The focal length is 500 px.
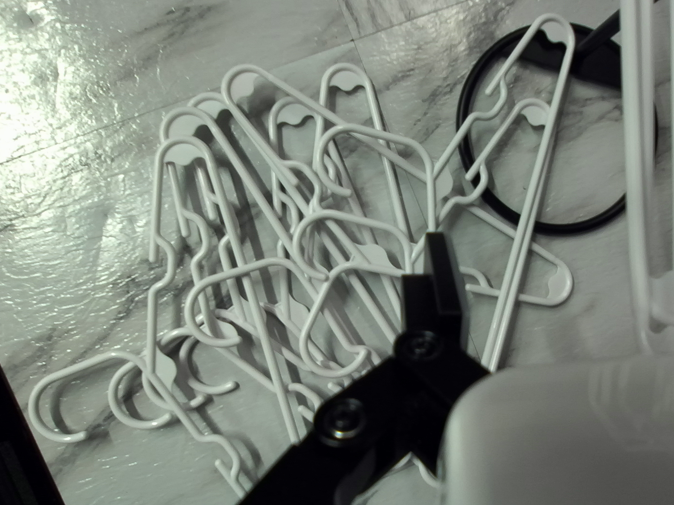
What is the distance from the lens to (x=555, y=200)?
0.37 meters

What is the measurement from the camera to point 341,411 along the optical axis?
0.09 m

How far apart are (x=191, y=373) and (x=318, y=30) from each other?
0.844ft

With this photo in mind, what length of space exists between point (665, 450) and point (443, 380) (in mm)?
39

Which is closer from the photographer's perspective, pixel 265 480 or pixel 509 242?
pixel 265 480

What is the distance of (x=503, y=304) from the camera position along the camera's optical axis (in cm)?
36.0

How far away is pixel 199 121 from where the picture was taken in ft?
1.14

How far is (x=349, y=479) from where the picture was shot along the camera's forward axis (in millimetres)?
87

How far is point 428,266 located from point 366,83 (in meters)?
0.27

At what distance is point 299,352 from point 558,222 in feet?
0.71

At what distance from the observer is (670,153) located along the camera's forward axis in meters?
0.37

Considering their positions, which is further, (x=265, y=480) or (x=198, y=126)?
(x=198, y=126)

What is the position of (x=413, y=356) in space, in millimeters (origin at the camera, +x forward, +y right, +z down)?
(99, 15, 21)

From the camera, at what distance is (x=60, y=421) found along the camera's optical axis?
1.134ft

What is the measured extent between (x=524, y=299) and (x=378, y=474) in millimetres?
294

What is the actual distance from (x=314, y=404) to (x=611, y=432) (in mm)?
299

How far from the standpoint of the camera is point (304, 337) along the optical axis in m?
0.34

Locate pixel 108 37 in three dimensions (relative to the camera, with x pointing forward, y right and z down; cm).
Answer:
(35.1, -15.3, -14.5)

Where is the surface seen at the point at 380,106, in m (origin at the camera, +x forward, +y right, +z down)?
(0.363, 0.032, -0.107)

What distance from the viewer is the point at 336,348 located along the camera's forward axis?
0.35 meters

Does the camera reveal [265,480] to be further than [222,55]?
No
